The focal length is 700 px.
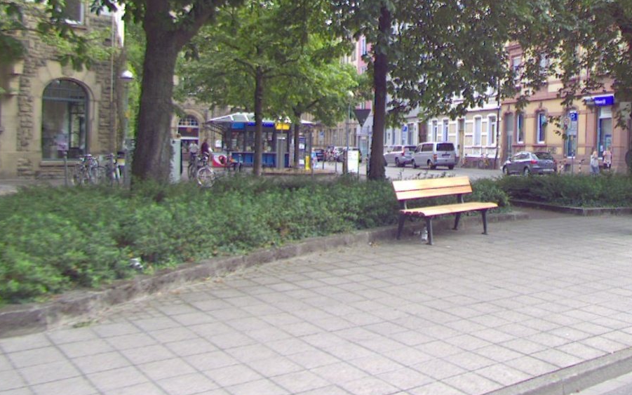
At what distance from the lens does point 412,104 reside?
16.7 meters

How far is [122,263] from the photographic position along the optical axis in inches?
239

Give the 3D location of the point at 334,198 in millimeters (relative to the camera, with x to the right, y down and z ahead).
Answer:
(277, 18, 9766)

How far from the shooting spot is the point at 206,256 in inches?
282

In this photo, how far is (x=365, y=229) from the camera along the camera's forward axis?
9.39 metres

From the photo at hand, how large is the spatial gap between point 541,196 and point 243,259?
10.4m

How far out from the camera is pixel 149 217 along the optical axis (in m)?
6.96

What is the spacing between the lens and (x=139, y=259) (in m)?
6.63

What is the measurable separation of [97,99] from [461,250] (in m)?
20.4

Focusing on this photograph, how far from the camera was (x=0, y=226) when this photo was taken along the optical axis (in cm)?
592

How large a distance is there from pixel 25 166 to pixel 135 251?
65.3ft

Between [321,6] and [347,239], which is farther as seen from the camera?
[321,6]

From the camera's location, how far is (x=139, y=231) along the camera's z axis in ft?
21.9

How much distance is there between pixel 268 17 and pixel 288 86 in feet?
39.7

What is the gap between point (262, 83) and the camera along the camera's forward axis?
2789 centimetres

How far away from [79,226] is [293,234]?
2730mm

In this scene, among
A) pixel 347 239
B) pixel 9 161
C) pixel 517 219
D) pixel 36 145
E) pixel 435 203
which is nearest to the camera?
pixel 347 239

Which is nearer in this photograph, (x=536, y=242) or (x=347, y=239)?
(x=347, y=239)

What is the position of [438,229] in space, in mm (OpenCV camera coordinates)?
(1906, 476, 10677)

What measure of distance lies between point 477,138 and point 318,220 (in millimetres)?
45044

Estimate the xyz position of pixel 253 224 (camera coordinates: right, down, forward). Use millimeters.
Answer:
(-686, 290, 7966)

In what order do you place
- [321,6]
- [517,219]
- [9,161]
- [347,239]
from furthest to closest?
1. [9,161]
2. [321,6]
3. [517,219]
4. [347,239]

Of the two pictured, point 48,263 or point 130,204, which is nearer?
point 48,263
